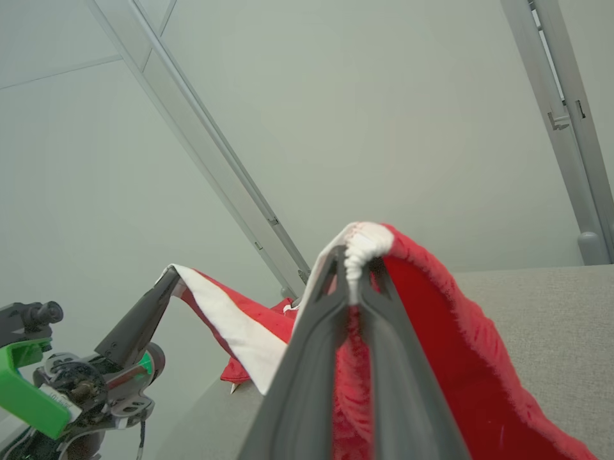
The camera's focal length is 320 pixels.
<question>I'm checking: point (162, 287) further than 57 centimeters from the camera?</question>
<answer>no</answer>
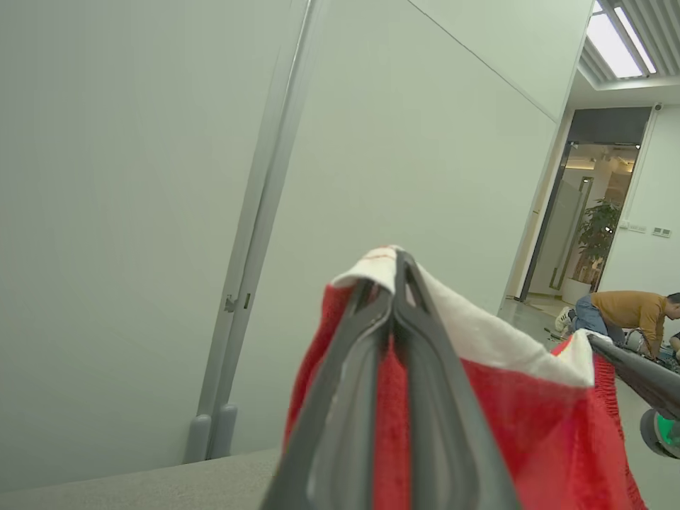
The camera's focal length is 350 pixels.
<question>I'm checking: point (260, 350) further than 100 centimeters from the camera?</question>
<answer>no</answer>
